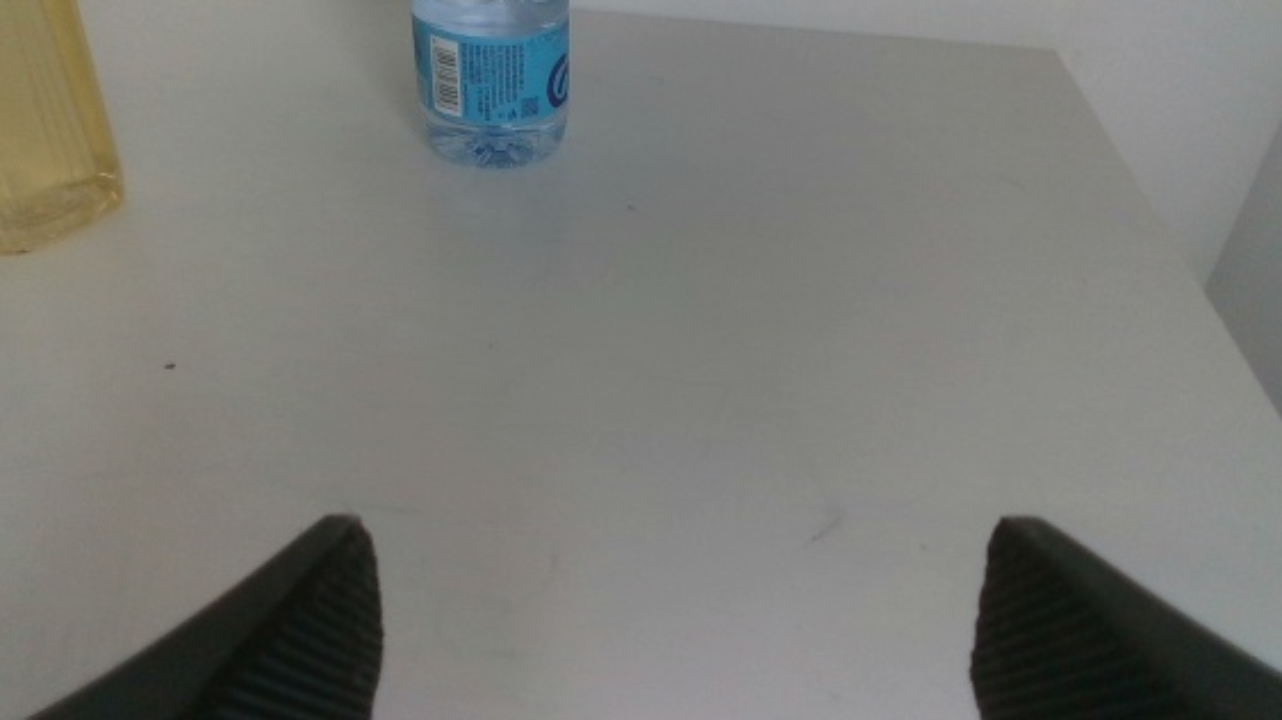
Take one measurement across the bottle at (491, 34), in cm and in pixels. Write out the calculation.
Actual span ≈ 6.4 cm
Edges: (415, 34), (568, 34)
Span in pixels = 568 - 415 = 153 px
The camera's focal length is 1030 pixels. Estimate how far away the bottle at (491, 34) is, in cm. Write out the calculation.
Distance from the camera = focal length · actual span / span in pixels = 1030 · 6.4 / 153 = 43.1 cm
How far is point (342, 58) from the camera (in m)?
0.551
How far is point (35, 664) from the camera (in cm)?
24.7
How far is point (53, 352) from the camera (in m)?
0.342
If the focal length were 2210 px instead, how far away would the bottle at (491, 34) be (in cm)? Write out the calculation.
Distance from the camera = focal length · actual span / span in pixels = 2210 · 6.4 / 153 = 92.4 cm
